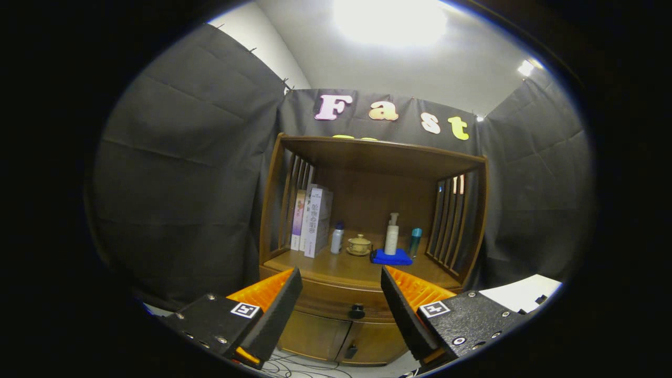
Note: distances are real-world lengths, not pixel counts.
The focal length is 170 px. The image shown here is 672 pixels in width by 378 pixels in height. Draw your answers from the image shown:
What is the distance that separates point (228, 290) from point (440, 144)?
2031 mm

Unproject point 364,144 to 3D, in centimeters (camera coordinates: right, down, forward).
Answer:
(5.3, -13.6, 38.0)

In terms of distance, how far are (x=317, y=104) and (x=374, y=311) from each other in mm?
1661

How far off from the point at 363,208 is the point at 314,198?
0.859 feet

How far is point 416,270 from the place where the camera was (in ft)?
1.483

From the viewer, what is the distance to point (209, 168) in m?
0.699

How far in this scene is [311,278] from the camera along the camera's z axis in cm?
36.8

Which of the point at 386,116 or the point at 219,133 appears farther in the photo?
the point at 386,116

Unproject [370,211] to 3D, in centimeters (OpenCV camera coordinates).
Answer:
(12.2, 7.2, 69.2)

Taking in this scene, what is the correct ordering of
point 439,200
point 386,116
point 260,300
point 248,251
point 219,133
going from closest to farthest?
1. point 260,300
2. point 439,200
3. point 219,133
4. point 248,251
5. point 386,116

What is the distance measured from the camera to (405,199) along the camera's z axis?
26.59 inches

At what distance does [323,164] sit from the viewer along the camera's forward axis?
0.650m

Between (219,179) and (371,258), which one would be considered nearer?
(371,258)

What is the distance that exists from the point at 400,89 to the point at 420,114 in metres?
1.219

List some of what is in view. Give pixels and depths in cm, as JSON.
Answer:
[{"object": "brown wooden cabinet", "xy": [367, 173], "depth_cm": 70.6}, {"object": "countertop stand upright books", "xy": [313, 220], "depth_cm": 50.0}, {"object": "dark round knob", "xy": [357, 311], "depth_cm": 30.7}, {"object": "folded blue cloth", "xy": [391, 257], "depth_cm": 52.4}, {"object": "white pump bottle", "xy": [391, 234], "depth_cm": 59.0}, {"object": "saucer", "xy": [360, 254], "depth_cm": 56.3}]

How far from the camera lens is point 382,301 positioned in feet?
1.062

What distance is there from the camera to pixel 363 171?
0.700 meters

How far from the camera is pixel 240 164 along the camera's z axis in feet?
2.938
